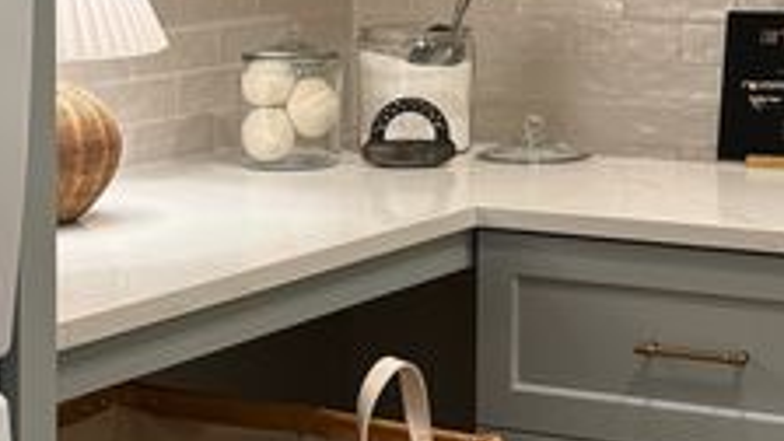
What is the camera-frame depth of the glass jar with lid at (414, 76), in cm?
336.7
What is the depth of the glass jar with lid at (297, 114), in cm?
328.5
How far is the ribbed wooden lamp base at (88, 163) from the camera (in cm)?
279.7
